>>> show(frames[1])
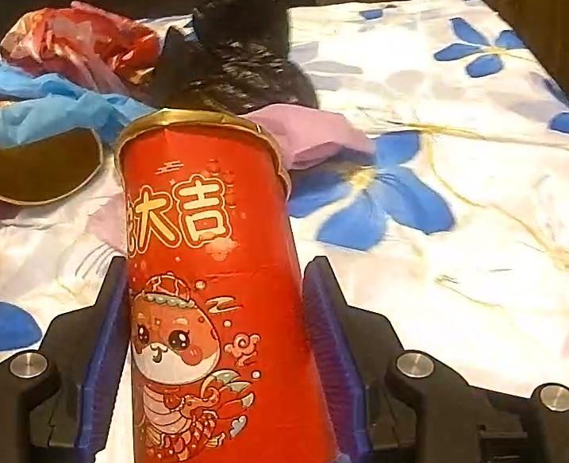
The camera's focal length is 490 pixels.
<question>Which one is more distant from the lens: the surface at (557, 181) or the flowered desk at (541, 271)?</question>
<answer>the surface at (557, 181)</answer>
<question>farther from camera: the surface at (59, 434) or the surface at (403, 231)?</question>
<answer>the surface at (403, 231)</answer>
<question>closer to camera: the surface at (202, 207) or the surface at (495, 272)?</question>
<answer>the surface at (202, 207)</answer>
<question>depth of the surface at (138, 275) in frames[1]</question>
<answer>0.103m</answer>
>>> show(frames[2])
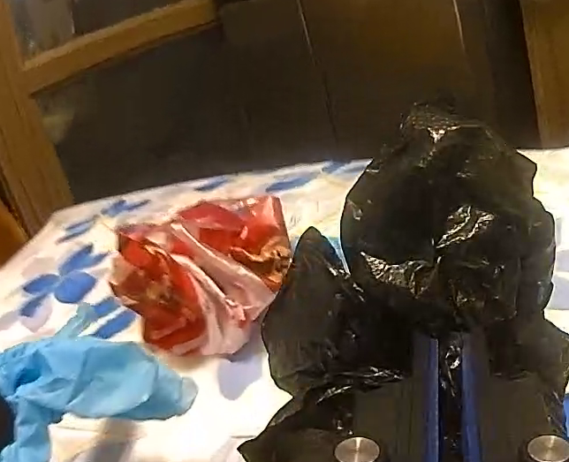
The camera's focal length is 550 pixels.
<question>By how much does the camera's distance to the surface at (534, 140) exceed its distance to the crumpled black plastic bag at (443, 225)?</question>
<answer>0.773m</answer>
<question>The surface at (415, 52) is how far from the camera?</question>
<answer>0.834m</answer>
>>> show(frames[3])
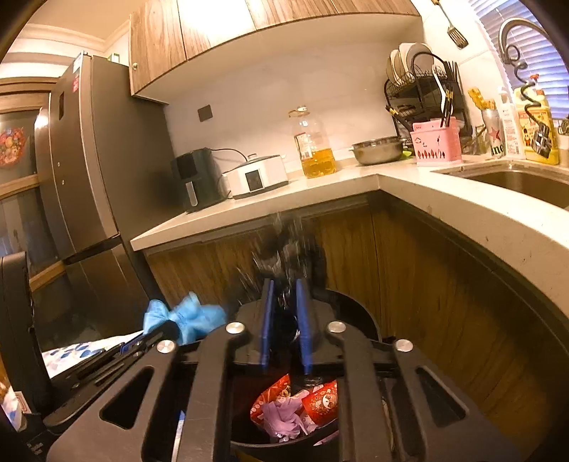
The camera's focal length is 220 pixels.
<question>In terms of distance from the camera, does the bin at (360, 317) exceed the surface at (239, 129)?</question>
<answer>no</answer>
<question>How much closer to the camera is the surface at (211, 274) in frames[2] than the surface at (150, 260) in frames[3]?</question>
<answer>0.548m</answer>
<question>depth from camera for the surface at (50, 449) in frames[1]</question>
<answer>0.063m</answer>
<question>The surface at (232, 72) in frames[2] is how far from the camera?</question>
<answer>1.324m</answer>
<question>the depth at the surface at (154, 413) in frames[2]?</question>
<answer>0.170m</answer>
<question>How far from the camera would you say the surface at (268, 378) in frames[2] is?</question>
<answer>0.253m</answer>
